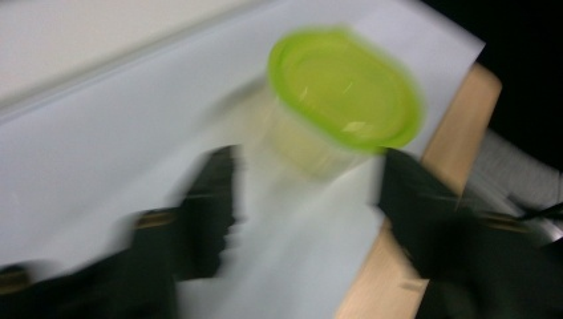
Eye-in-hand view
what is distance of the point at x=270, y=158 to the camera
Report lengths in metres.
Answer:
Roughly 0.208 m from the viewpoint.
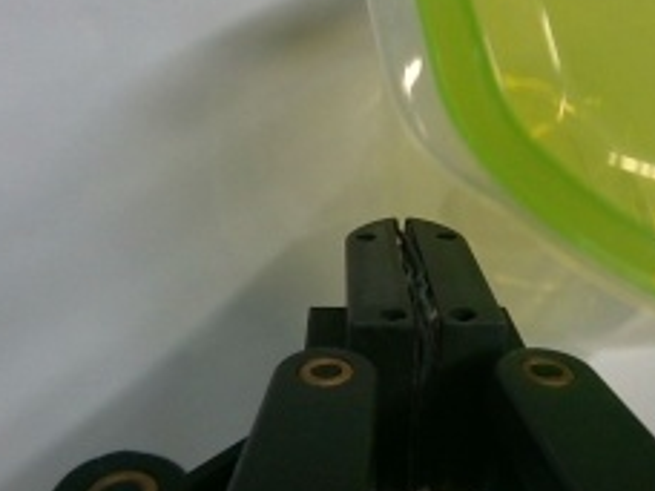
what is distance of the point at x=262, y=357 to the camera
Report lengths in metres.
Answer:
Roughly 0.116 m from the viewpoint.
